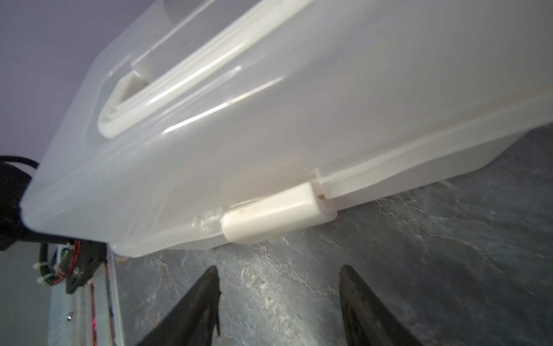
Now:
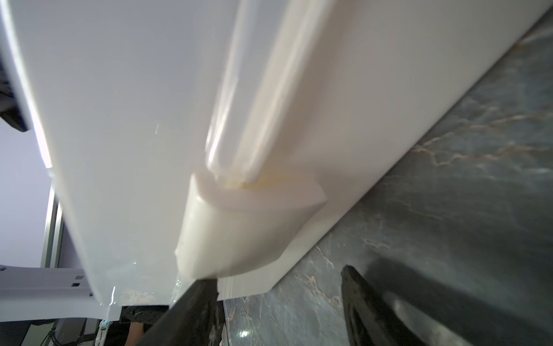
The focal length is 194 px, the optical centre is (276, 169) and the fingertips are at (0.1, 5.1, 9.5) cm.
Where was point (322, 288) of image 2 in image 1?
[272, 256]
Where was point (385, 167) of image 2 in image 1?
[359, 201]
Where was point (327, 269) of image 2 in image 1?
[282, 244]
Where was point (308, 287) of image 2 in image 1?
[257, 253]
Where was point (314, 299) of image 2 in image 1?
[261, 262]
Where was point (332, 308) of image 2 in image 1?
[278, 271]
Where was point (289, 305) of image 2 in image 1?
[229, 261]
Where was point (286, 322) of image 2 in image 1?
[221, 274]
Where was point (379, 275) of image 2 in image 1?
[324, 259]
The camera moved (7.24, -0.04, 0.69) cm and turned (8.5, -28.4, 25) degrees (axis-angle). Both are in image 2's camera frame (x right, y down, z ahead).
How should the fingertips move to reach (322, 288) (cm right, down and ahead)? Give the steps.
In image 1: (272, 256)
Lens distortion: small
Corrected for the turn = (272, 256) rotated by (-8.5, 28.4, -25) degrees = (437, 281)
Parallax in x = 437 − 322 = 115 px
Pixels from centre = 437 − 276 = 161 px
Depth = (focal length × move right − pixels from centre × move ahead) / parallax = (194 × 7.24 − 161 × 0.69) / 115 = (1404.56 − 111.09) / 115 = 1293.47 / 115 = 11.2 cm
Right of the camera ≈ 2.6 cm
Down from the camera ≈ 6.4 cm
Offset = (right, down, depth) − fingertips = (2.6, 6.4, 11.2) − (0.1, 5.1, 9.5) = (2.5, 1.3, 1.7) cm
If I closed now, would that point be between the fingertips? no
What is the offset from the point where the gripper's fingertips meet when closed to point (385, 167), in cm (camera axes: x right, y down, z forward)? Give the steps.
In image 1: (359, 201)
Lens distortion: small
Corrected for the turn = (359, 201) rotated by (-8.5, 28.4, -25) degrees = (542, 167)
Parallax in x = 542 − 385 = 157 px
Pixels from centre = 542 − 276 = 266 px
Depth = (focal length × move right − pixels from centre × move ahead) / parallax = (194 × 7.24 − 266 × 0.69) / 157 = (1404.56 − 183.54) / 157 = 1221.02 / 157 = 7.8 cm
Right of the camera = (x − centre x) × depth / focal length = (385 − 276) × 7.8 / 194 = 4.4 cm
Down from the camera = (y − centre y) × depth / focal length = (167 − 169) × 7.8 / 194 = -0.1 cm
Offset = (right, down, depth) − fingertips = (4.4, -0.1, 7.8) − (0.1, 5.1, 9.5) = (4.3, -5.2, -1.7) cm
If I closed now, would that point be between the fingertips? no
